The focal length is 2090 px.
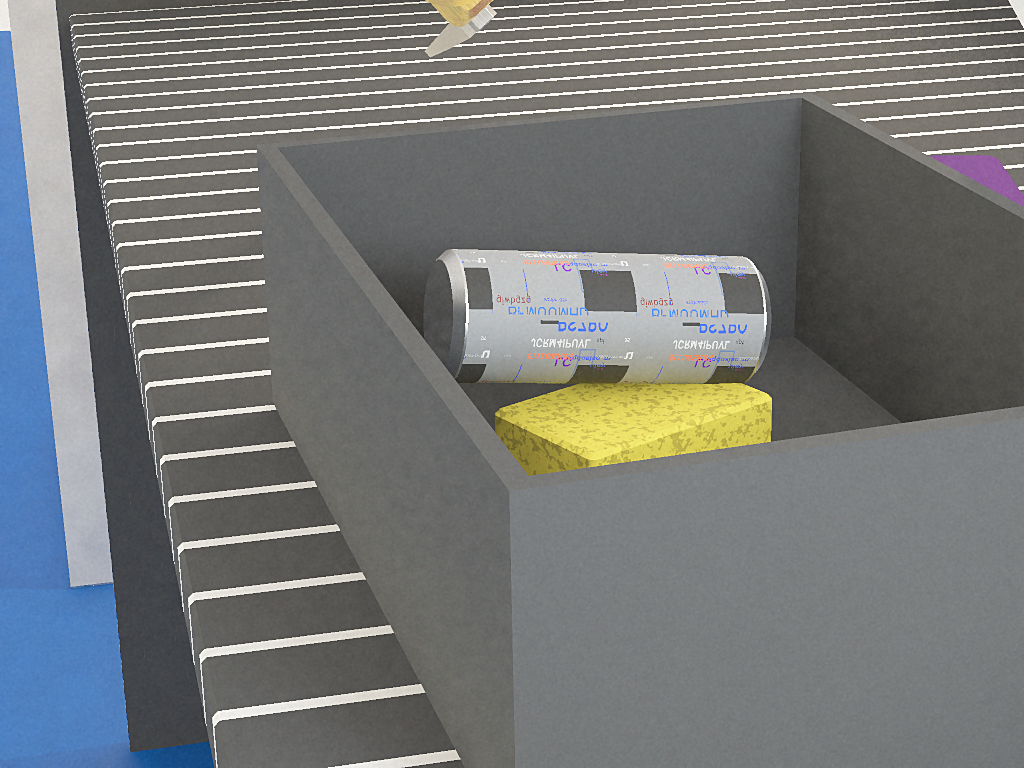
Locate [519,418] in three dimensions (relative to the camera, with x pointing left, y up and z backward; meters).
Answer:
(-0.003, -0.014, -0.833)

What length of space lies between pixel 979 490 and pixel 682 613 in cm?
9.5

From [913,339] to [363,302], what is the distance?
0.897 ft

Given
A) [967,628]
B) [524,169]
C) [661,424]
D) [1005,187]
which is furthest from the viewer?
[1005,187]

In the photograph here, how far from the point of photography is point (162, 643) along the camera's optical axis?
2000mm

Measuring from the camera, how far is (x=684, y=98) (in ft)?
4.790

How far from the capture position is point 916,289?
0.875 meters

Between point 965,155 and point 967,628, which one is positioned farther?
point 965,155

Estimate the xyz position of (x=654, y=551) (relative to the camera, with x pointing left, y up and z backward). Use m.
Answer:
(-0.040, -0.047, -0.584)

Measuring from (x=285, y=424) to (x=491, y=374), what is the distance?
13.4cm

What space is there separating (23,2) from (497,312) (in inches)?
56.67

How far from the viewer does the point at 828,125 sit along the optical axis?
938 millimetres

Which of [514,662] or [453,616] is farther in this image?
[453,616]

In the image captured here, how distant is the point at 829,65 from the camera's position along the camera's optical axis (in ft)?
5.068

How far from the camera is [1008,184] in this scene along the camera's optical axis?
1.248 m

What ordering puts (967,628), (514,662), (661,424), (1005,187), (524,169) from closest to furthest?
(514,662) → (967,628) → (661,424) → (524,169) → (1005,187)

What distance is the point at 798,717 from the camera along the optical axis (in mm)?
619

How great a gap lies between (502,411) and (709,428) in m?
0.083

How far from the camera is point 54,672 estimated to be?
2183 mm

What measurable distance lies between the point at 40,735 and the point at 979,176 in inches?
46.96

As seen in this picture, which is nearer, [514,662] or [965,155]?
[514,662]

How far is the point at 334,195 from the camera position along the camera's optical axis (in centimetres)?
91.3

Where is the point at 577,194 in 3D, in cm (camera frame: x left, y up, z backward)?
(-3.0, 8.6, -94.7)
